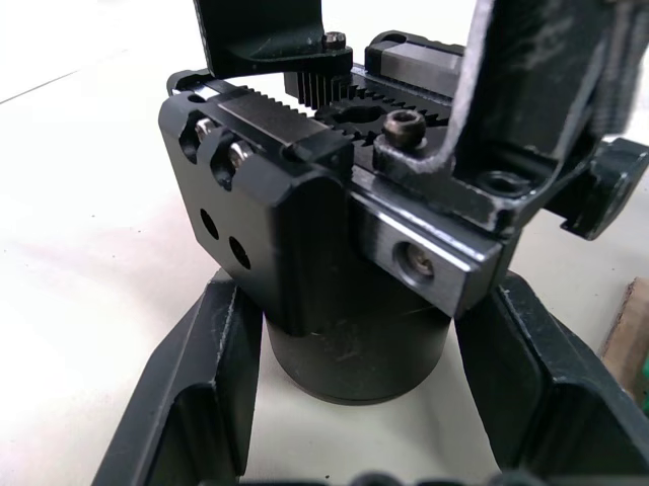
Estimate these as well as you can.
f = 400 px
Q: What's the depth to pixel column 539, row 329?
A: 0.063 meters.
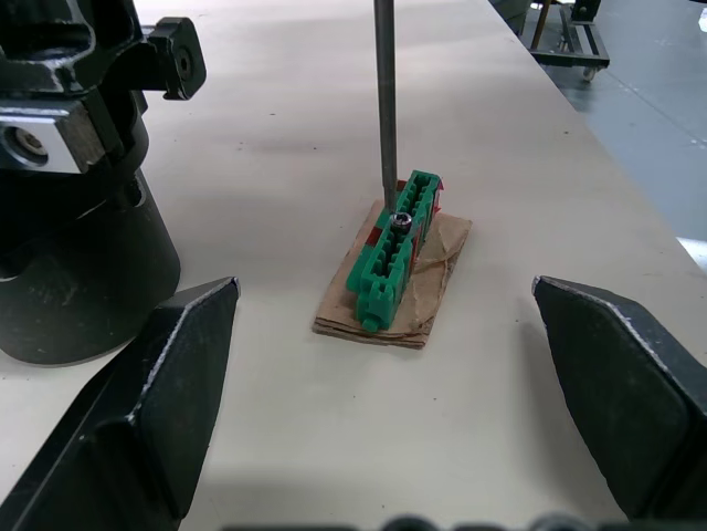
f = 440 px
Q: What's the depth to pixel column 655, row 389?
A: 0.062 meters.
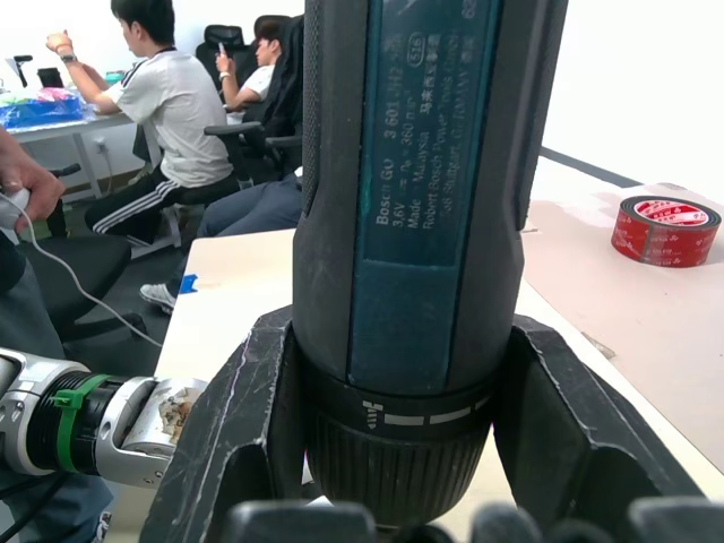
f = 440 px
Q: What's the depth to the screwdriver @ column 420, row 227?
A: 0.059 meters.
